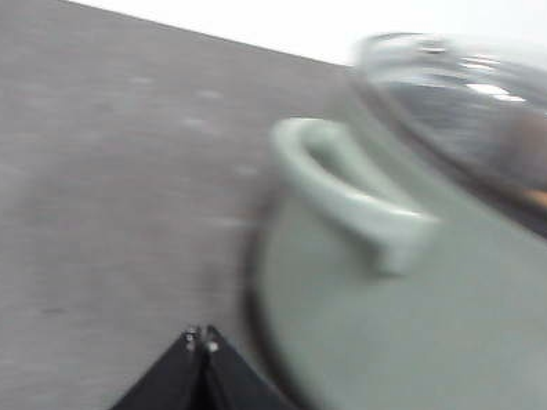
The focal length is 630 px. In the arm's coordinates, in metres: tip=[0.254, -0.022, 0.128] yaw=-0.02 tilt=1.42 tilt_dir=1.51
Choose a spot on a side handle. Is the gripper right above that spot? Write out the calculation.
Side handle: pixel (350, 199)
Where the gripper would land: below the image
Offset right in the image: about 0.051 m
Offset up in the image: about 0.085 m
Image right, in the arm's axes = (cos(yaw), sin(yaw)) = (cos(-0.02), sin(-0.02)) = (1.000, -0.020)
Image up, in the arm's axes = (-sin(yaw), cos(yaw)) = (0.020, 1.000)
Move = offset right * image right + offset up * image up = 0.051 * (1.000, -0.020) + 0.085 * (0.020, 1.000) = (0.053, 0.084) m
New position = tip + move = (0.254, -0.022) + (0.053, 0.084) = (0.307, 0.062) m
Length of the move = sqrt(0.053^2 + 0.084^2) = 0.099 m
Lined up (within 0.02 m)? 0.099 >= 0.02, so no
